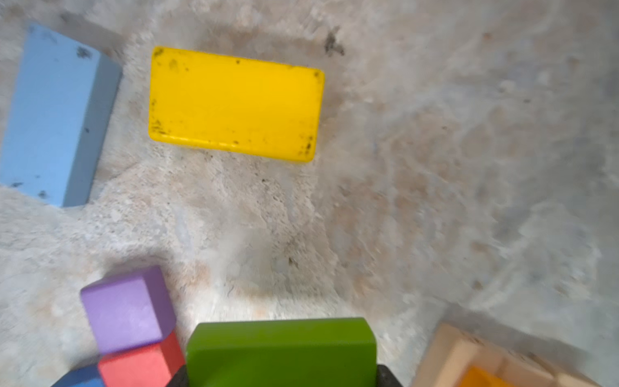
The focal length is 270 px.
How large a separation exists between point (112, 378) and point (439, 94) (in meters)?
0.186

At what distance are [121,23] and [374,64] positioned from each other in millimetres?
108

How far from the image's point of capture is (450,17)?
0.423 feet

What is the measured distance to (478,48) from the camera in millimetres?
131

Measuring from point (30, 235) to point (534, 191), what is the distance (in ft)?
0.770

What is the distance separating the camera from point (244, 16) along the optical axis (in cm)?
12.2

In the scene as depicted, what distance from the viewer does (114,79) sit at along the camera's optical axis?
114mm

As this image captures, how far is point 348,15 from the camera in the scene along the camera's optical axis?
12.5 cm

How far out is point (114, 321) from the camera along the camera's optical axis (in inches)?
4.22

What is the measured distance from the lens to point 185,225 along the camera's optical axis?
123 mm

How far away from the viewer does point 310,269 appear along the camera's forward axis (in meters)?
0.129

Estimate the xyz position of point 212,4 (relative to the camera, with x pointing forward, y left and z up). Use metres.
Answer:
(0.120, 0.042, 0.073)

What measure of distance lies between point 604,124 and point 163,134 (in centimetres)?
18.4

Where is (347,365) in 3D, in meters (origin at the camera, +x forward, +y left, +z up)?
(0.082, -0.012, -0.050)

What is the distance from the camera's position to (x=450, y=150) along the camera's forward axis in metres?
0.132

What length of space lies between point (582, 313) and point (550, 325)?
16 mm

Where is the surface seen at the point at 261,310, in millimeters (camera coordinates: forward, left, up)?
(127, 24, -54)

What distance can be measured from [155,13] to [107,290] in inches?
4.38
